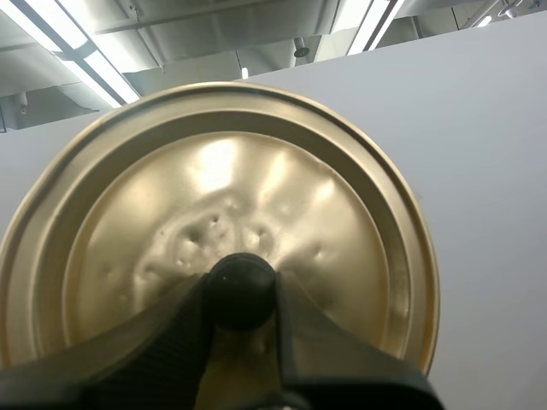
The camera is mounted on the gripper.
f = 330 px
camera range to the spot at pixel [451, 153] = 16.1 in.
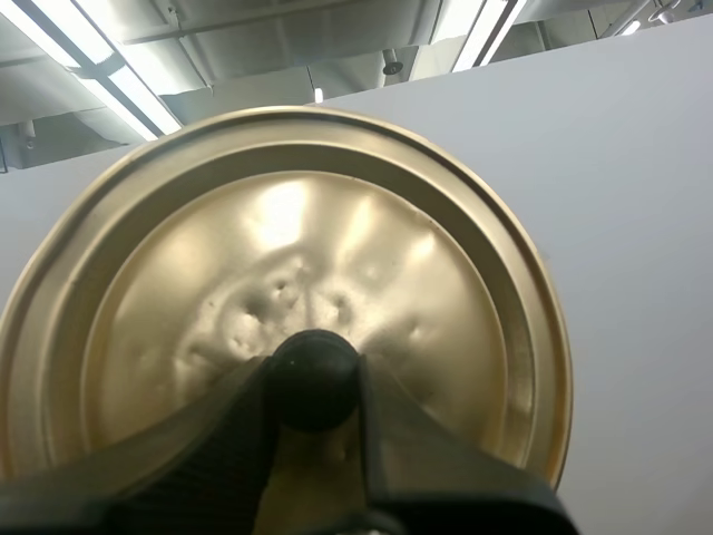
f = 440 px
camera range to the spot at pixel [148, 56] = 91.2 in.
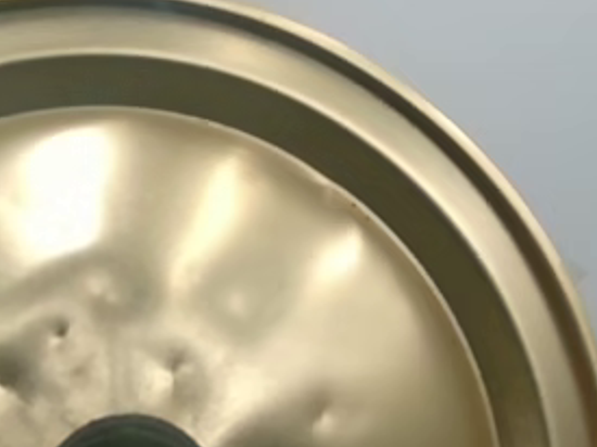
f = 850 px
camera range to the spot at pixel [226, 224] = 6.2 in.
